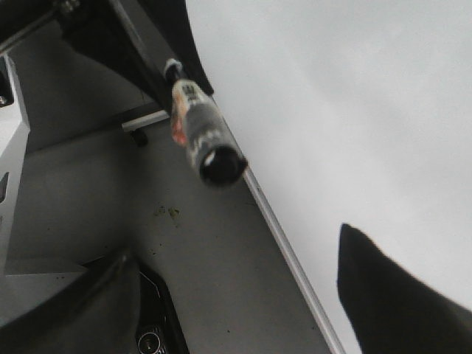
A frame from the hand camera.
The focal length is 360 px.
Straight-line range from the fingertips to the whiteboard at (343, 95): 30.7 cm.
